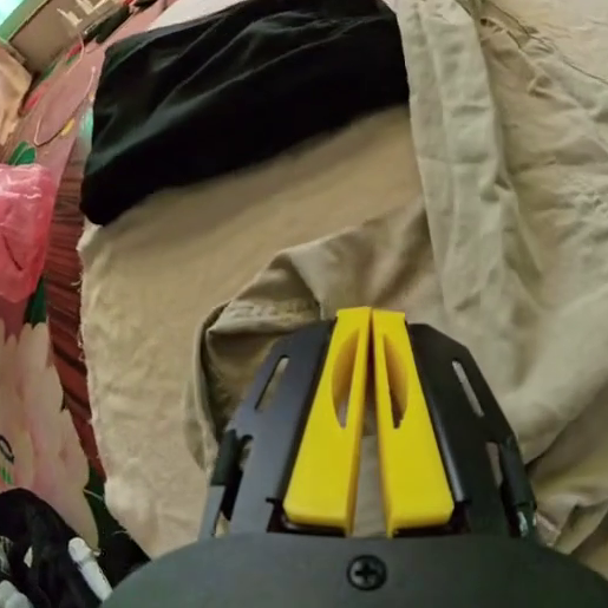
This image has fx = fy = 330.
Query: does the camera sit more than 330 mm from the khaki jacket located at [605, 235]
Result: no
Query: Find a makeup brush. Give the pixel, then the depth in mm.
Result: not in this picture
